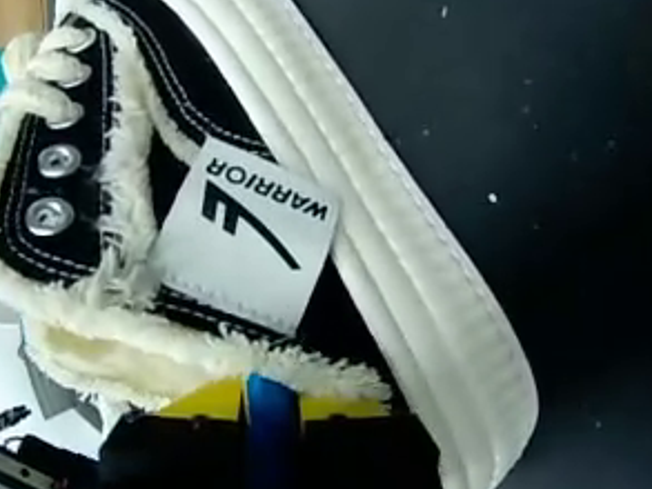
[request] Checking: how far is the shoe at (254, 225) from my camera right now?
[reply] 10.1 centimetres
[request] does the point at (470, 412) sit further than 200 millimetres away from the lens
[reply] no
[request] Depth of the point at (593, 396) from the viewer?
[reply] 9.7 centimetres
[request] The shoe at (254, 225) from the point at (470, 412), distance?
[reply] 6.5 centimetres
